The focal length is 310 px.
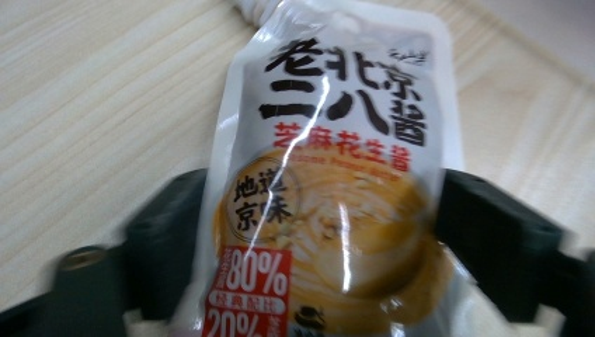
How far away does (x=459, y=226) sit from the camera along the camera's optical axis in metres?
0.078

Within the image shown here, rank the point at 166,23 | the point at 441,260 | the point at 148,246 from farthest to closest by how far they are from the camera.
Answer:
the point at 166,23
the point at 441,260
the point at 148,246

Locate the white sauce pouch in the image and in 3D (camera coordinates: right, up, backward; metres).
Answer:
(337, 190), at (0.012, -0.006, -0.089)

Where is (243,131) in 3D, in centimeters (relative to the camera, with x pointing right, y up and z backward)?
(-1.6, 1.1, -9.1)

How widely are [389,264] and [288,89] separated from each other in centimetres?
6.3

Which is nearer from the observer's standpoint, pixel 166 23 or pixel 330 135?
pixel 330 135

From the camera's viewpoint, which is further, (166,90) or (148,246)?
(166,90)

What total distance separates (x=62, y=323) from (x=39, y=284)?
74 mm

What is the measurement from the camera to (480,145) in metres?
0.119

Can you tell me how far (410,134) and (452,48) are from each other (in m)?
0.070

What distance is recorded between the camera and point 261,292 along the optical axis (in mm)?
81

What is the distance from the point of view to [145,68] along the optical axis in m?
0.125

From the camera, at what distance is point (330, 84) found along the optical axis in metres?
0.102

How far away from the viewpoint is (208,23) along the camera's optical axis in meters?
0.133

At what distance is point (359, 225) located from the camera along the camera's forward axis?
0.086 metres

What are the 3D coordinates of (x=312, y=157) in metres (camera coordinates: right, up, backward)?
(0.004, 0.003, -0.092)

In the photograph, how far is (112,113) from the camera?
119 millimetres
